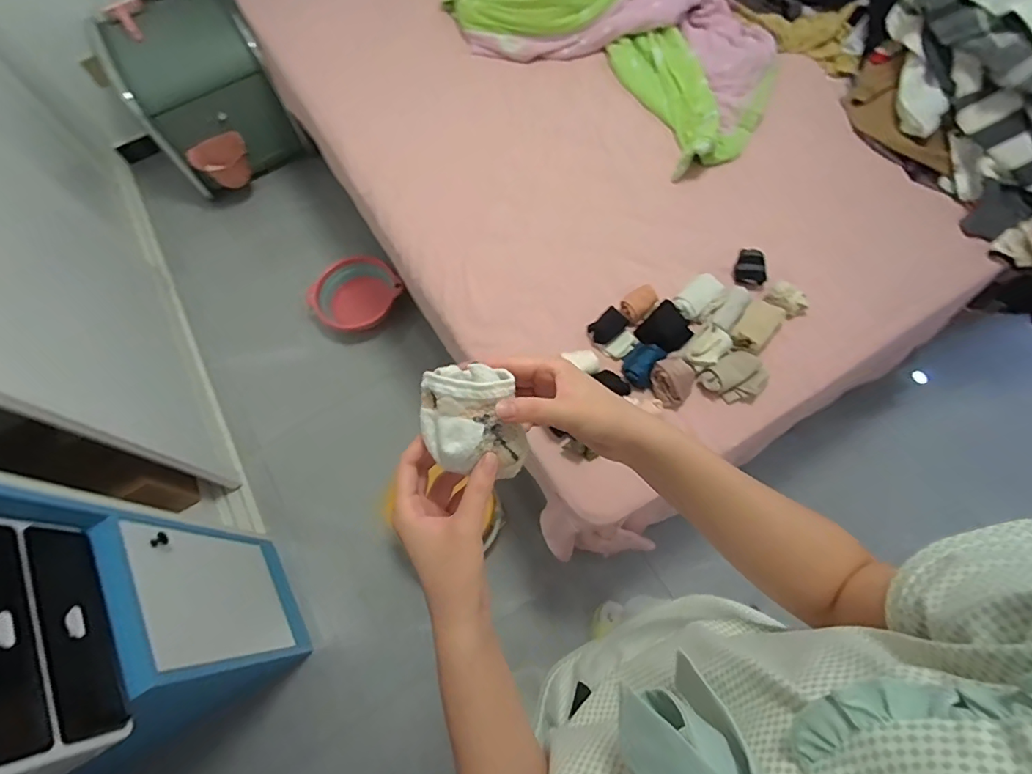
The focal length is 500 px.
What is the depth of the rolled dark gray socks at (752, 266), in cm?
99.6
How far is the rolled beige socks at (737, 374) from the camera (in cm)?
91.6
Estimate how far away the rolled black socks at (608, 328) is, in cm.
97.6
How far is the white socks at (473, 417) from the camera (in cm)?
34.2
